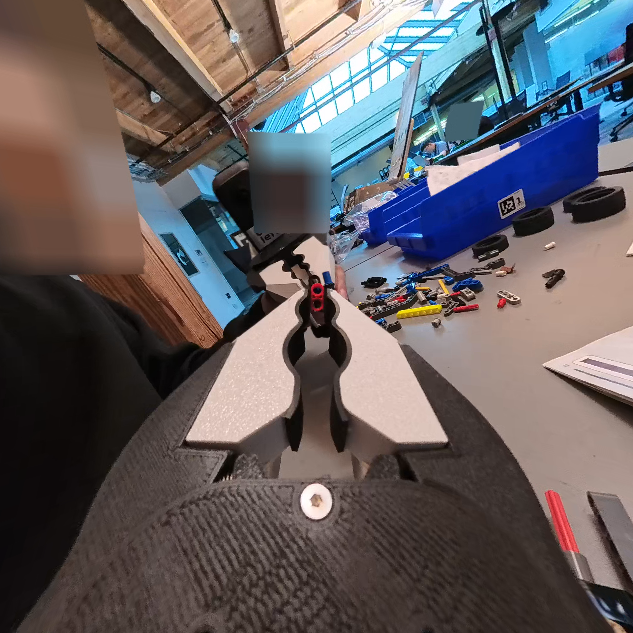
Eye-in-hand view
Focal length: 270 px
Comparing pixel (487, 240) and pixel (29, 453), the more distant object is pixel (487, 240).
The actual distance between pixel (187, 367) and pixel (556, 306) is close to 42.0cm.
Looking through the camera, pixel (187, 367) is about 37.6cm away.
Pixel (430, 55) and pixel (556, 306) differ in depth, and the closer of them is pixel (556, 306).
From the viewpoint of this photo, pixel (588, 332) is 18.4cm away.
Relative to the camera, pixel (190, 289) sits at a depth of 88.1cm.
